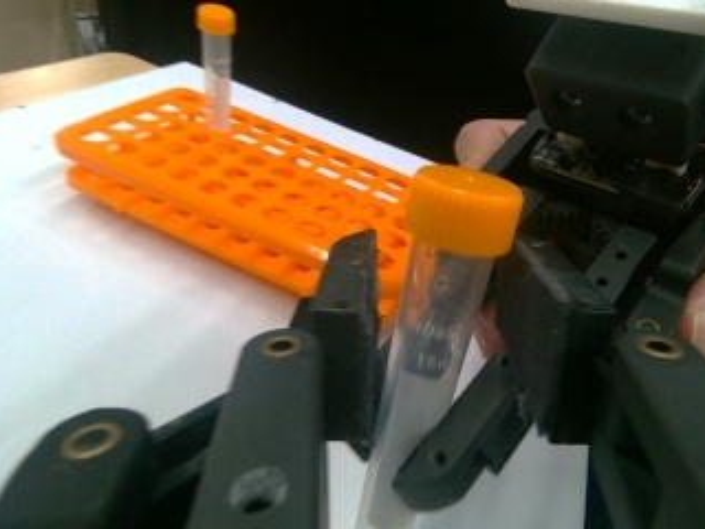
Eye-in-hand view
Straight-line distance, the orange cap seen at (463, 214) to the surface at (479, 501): 8 inches.
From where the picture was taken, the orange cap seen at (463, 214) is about 3 inches away.
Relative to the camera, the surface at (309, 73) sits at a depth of 47 inches.
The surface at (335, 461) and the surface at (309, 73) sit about 44 inches from each other.
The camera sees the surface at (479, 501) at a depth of 9 inches.
